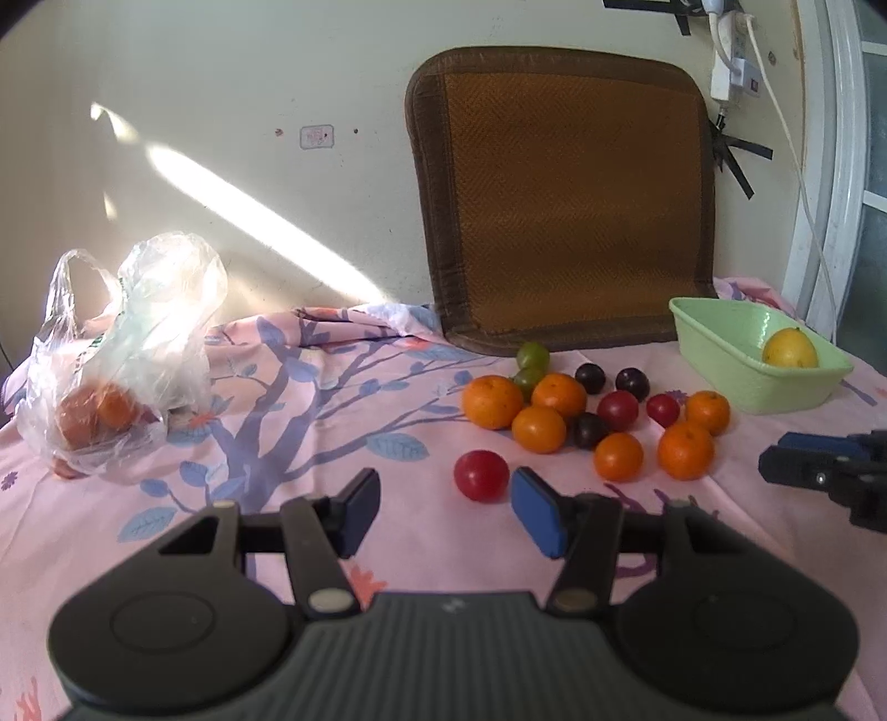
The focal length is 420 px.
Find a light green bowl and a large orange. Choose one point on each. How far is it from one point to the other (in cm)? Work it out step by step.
Light green bowl: pixel (740, 374), depth ≈ 27.7 cm
Large orange: pixel (491, 399), depth ≈ 27.5 cm
Offset in the image plane ≈ 20.9 cm
Depth offset = 27.7 − 27.5 = 0.2 cm
Distance = √(offset in the image plane² + depth offset²) = √(20.9² + 0.2²) = 20.9 cm
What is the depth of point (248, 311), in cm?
42.2
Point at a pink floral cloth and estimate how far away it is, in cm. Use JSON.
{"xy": [321, 394], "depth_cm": 32.4}
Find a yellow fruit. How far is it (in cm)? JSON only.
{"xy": [790, 349], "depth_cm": 29.0}
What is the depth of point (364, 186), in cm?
38.1
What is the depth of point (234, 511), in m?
0.09
